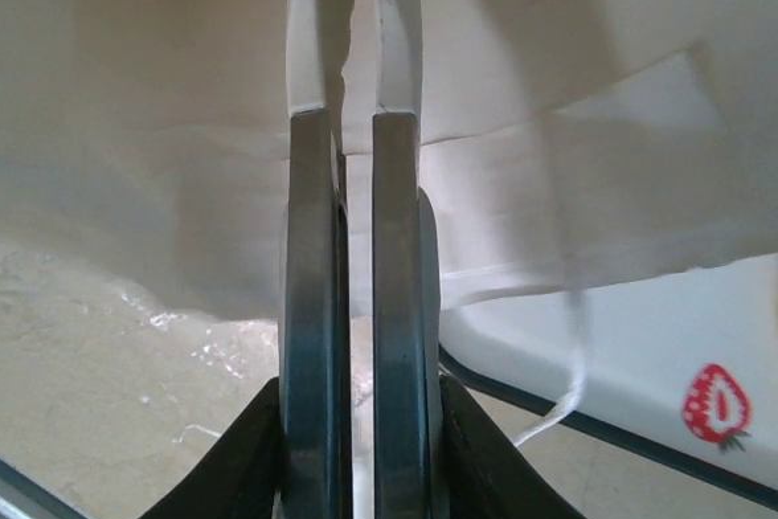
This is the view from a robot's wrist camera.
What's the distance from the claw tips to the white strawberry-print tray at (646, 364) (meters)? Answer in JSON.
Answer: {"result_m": 0.205}
